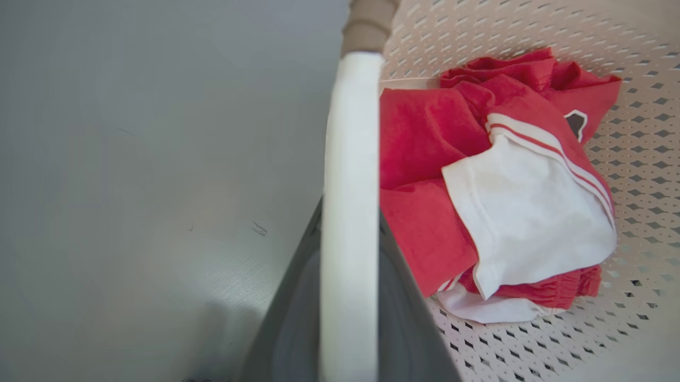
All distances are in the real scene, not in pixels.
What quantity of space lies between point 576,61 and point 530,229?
142 millimetres

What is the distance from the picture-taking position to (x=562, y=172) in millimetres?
158

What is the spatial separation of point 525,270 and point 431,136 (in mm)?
115

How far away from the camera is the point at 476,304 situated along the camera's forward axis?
18.6cm

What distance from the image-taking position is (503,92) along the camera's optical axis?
163mm

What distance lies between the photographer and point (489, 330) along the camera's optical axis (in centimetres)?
18.6

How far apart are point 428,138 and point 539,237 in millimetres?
100

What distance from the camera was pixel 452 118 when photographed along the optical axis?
0.16m

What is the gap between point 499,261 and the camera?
167mm

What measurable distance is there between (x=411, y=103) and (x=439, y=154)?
36mm

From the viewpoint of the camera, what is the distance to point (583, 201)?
163 millimetres

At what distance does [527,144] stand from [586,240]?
8.8cm

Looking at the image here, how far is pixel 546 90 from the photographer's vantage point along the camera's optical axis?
17.5cm

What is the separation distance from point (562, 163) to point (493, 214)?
0.05 m

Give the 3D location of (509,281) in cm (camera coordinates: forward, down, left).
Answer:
(17.6, 6.9, -11.9)

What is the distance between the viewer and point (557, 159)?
15.4 cm

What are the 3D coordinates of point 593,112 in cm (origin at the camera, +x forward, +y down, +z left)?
(19.3, -5.5, -20.0)

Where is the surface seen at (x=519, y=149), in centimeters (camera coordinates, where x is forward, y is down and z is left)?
(15.3, -2.0, -10.9)
